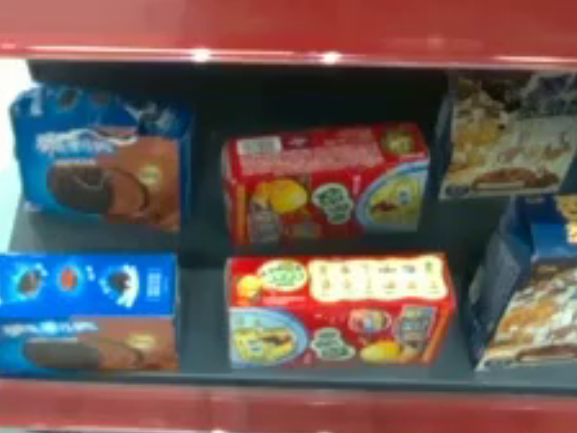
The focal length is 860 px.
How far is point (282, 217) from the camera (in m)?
0.602
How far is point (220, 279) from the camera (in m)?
0.598
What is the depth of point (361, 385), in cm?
57.8
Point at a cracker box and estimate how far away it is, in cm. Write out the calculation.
Position in the image: (320, 307)
Edges: (230, 314), (454, 308)
Span in pixels = sqrt((454 - 230)^2 + (314 - 308)^2) = 224 px
Real span ≈ 14.3 cm
Depth = focal length * real span / span in pixels = 860 * 14.3 / 224 = 54.9 cm
